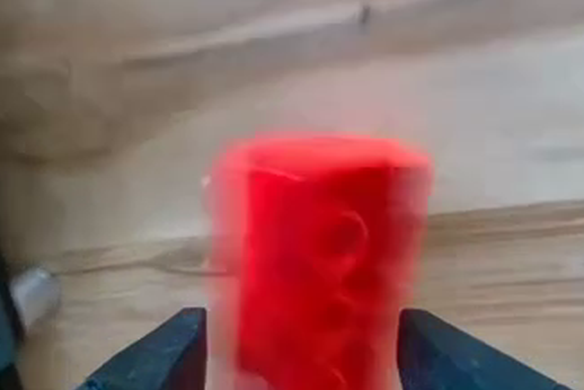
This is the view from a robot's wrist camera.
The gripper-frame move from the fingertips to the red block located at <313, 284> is 0.1 cm to the right, 0.7 cm up and 1.0 cm forward.
